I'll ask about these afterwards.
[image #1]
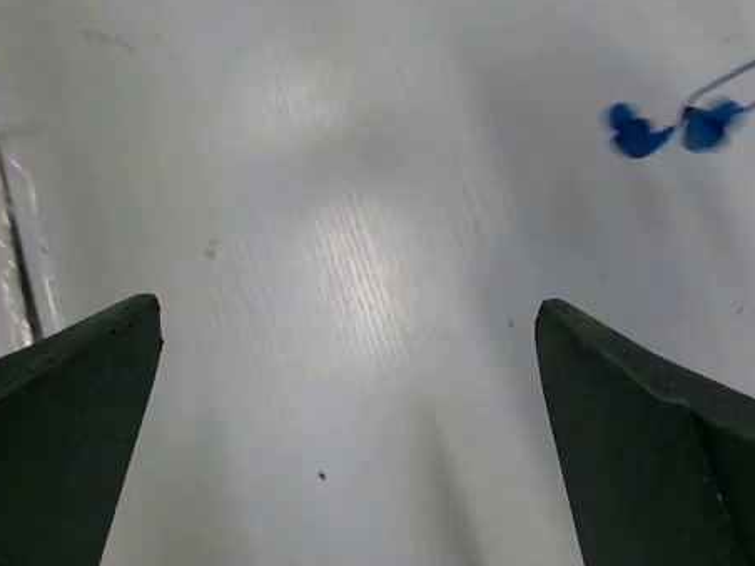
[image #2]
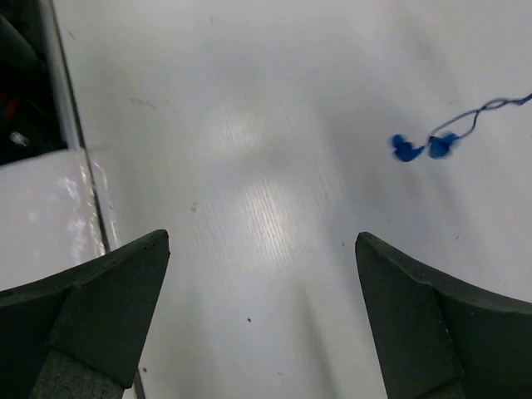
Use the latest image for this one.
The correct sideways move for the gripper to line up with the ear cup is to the right.
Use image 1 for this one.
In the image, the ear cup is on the right.
